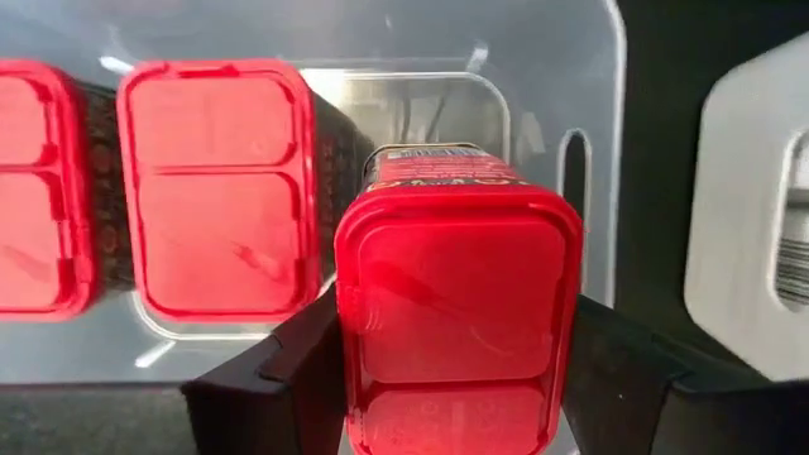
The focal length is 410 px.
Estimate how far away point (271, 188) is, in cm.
9.9
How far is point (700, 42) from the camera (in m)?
0.184
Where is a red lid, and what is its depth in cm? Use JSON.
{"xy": [218, 120], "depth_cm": 9.7}
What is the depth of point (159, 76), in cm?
9.6
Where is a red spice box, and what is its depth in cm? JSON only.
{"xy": [459, 239], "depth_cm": 7.7}
